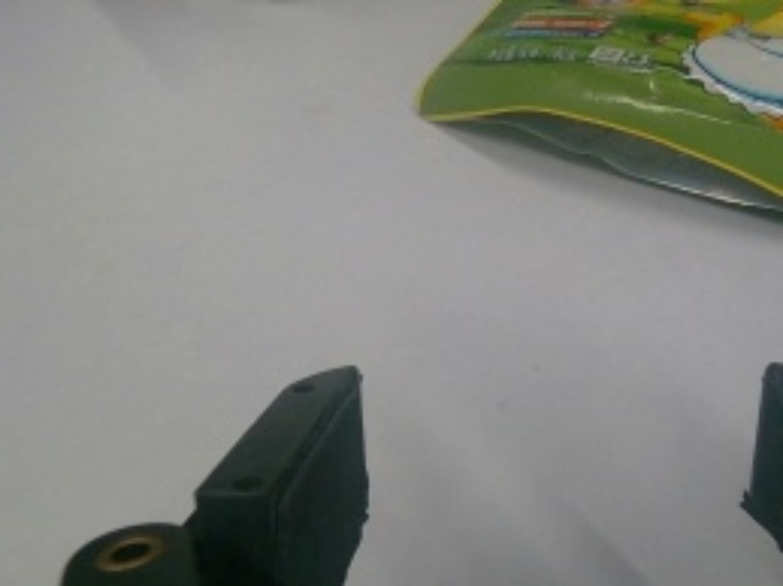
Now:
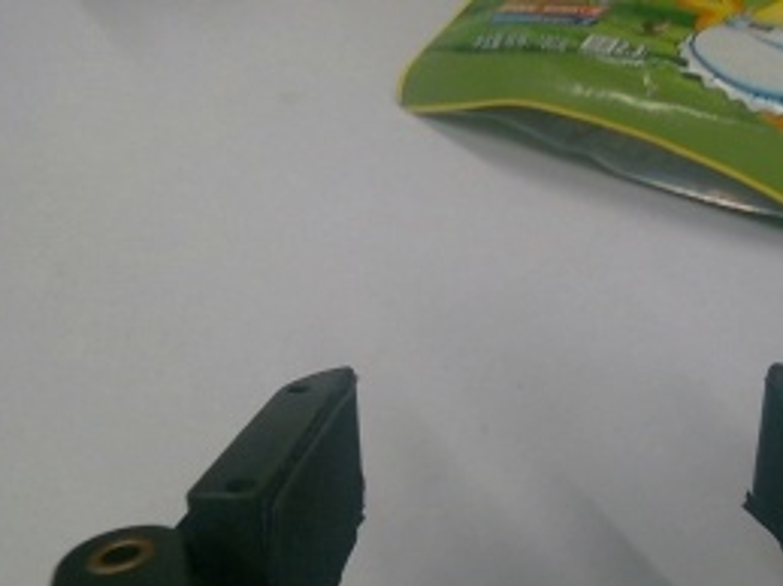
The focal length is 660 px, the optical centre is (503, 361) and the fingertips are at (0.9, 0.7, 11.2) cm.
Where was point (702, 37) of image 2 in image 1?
[703, 47]
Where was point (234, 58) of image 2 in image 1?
[262, 74]
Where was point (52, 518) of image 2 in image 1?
[65, 518]
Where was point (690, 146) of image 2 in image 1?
[694, 146]
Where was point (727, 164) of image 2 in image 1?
[728, 162]
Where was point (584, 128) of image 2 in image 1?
[593, 132]
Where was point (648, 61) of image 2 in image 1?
[653, 69]
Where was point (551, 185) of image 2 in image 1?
[562, 186]
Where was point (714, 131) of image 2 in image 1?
[716, 132]
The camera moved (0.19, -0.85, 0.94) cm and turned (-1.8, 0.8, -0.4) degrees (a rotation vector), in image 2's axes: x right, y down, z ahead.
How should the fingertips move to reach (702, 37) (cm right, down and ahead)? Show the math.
Same point in image 1: (703, 47)
Lens distortion: small
Without the rotation = (703, 47) rotated by (1.8, -0.8, 0.4) degrees = (698, 24)
Disparity in y = 24 - 37 = -13 px
Pixels from centre = 24 - 361 = -337 px
Depth = (focal length · move down - pixels from centre · move ahead) / disparity = (660 · (-0.85) - (-337) · 0.94) / (-13) = (-561 - (-316.78)) / (-13) = -244.22 / (-13) = 18.8 cm
Right of the camera = (x - centre x) · depth / focal length = (702 - 503) · 18.8 / 660 = 5.7 cm
Down from the camera = (y - centre y) · depth / focal length = (37 - 361) · 18.8 / 660 = -9.2 cm
From the fingertips = (right, down, depth) - fingertips = (5.7, -9.2, 18.8) - (0.9, 0.7, 11.2) = (4.8, -9.9, 7.6) cm
Between the fingers? no
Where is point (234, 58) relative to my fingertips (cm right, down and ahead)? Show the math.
Same point in image 1: (262, 74)
Lens distortion: small
Without the rotation = (262, 74) rotated by (1.8, -0.8, 0.4) degrees = (250, 46)
Disparity in x = 250 - 234 = 16 px
Pixels from centre = 250 - 503 = -253 px
Depth = (focal length · move right - pixels from centre · move ahead) / disparity = (660 · 0.19 - (-253) · 0.94) / 16 = (125.4 - (-237.82)) / 16 = 363.22 / 16 = 22.7 cm
Right of the camera ≈ -9.4 cm
Down from the camera ≈ -10.5 cm
From the fingertips = (right, down, depth) - fingertips = (-9.4, -10.5, 22.7) - (0.9, 0.7, 11.2) = (-10.3, -11.2, 11.5) cm
Between the fingers? no
